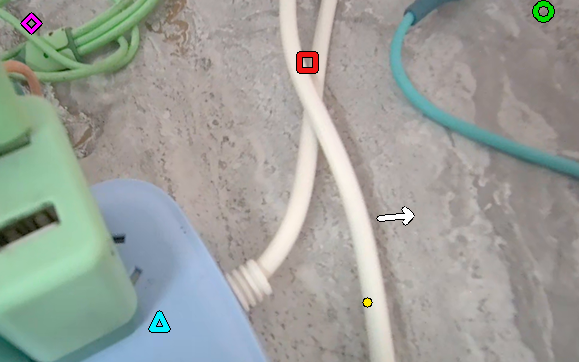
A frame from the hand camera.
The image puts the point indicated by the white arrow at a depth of 5.7 in.
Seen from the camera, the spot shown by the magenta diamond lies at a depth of 7.2 in.
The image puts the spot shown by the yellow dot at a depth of 5.1 in.
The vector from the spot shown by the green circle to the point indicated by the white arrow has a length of 3.4 in.
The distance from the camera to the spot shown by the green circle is 6.9 in.
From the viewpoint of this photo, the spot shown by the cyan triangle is 3.7 in away.
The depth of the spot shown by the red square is 6.7 in.
